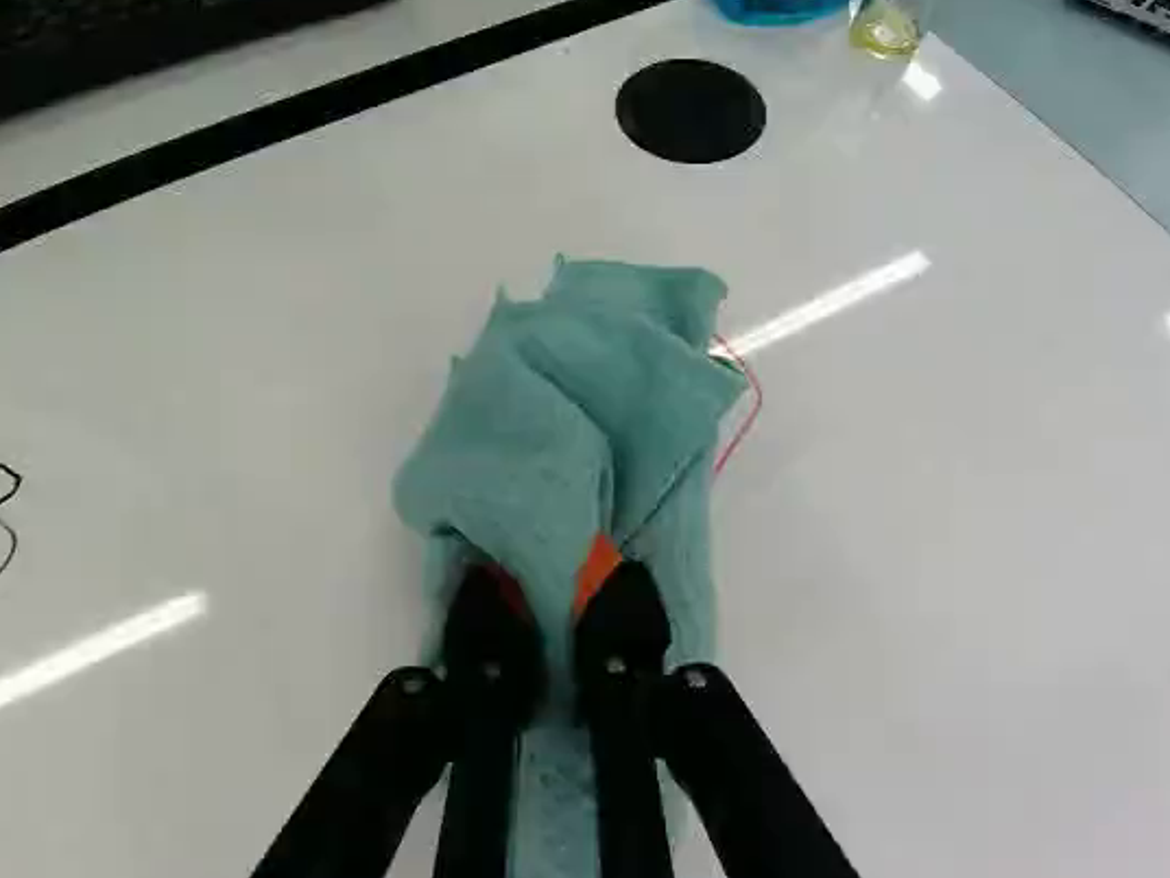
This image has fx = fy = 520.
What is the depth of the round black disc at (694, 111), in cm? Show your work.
Actual size ~ 9.1 cm
Edge pixels: (616, 111), (765, 111)
Size in the image = 765 - 616 = 149 px
Depth = focal length * actual size / size in the image = 520 * 9.1 / 149 = 31.8 cm
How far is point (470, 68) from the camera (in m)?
0.341
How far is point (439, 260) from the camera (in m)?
0.281
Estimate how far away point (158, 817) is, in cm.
18.7
